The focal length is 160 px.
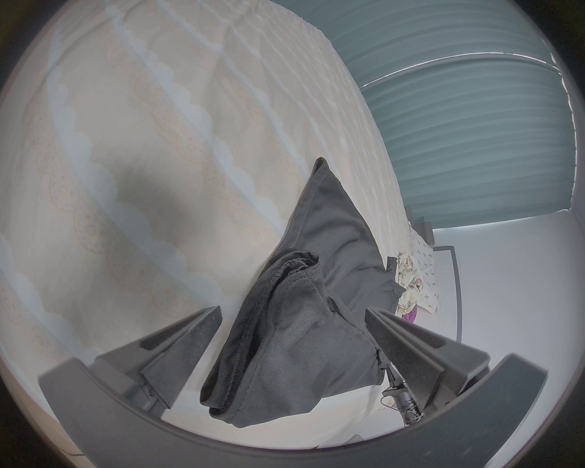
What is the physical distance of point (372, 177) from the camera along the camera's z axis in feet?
1.354

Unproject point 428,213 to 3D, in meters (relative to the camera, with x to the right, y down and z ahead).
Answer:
(1.561, -0.232, 1.448)

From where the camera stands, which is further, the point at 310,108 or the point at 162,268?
the point at 310,108

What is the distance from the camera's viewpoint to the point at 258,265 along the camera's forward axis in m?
0.118

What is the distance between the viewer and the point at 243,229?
0.112m

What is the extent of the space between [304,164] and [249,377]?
206 mm

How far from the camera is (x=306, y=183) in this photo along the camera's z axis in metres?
0.169

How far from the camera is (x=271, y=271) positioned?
120 mm

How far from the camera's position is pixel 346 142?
0.946 ft

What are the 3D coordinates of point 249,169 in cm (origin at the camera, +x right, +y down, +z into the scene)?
(-3.3, -5.2, 12.0)

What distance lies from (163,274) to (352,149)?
14.70 inches

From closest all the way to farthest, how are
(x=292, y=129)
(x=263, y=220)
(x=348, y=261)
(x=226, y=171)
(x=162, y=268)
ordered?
1. (x=162, y=268)
2. (x=226, y=171)
3. (x=263, y=220)
4. (x=292, y=129)
5. (x=348, y=261)

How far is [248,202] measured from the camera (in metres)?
0.117

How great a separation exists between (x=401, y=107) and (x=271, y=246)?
153.7 cm

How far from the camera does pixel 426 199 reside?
1.341 metres

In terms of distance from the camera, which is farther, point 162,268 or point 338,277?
point 338,277

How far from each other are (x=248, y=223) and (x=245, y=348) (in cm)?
8.9

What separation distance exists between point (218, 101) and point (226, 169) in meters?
0.064

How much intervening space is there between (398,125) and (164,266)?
5.300ft

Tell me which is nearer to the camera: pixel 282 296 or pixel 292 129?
pixel 282 296

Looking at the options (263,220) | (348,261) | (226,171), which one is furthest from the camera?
(348,261)

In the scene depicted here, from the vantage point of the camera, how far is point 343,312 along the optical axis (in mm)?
178

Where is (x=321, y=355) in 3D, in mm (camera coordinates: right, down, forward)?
(33, 134, 147)
